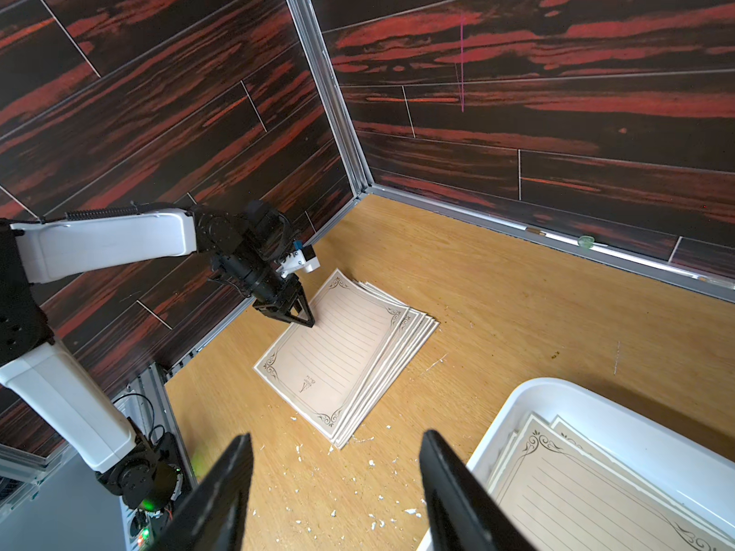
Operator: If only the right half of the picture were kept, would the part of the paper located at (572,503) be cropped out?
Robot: No
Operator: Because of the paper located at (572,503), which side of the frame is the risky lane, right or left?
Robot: Right
